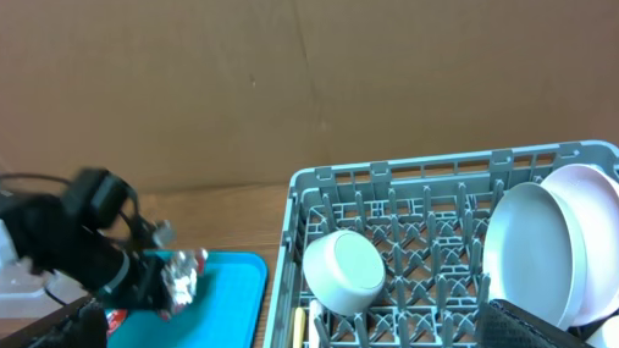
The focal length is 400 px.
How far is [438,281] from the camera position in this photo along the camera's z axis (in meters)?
0.556

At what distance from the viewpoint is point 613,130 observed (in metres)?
0.678

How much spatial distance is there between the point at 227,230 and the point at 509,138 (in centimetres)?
54.2

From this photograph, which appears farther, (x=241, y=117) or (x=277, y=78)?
(x=241, y=117)

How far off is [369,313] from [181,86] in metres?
0.492

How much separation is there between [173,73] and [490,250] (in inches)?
22.51

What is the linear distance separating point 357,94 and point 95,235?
450mm

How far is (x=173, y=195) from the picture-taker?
88.2cm

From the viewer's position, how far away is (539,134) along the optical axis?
69.8cm

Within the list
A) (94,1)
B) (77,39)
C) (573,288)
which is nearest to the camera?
(573,288)

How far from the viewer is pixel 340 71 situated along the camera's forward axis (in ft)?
2.134

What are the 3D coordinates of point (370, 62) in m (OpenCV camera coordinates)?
(0.096, -0.177, 0.635)

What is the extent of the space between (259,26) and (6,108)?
1.915 feet

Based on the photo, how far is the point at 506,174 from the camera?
0.643 metres

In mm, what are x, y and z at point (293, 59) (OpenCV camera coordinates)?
(-26, -186, 642)

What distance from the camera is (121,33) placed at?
2.098 feet

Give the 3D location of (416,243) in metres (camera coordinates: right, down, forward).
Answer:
(0.172, 0.112, 0.644)

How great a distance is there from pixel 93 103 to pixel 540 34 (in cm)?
77.1

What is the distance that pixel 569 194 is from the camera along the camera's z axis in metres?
0.479

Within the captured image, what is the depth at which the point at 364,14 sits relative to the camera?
582 mm

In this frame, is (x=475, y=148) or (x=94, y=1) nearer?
(x=94, y=1)

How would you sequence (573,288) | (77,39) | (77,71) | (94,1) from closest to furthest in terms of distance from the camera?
(573,288)
(94,1)
(77,39)
(77,71)

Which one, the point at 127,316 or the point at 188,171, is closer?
the point at 127,316
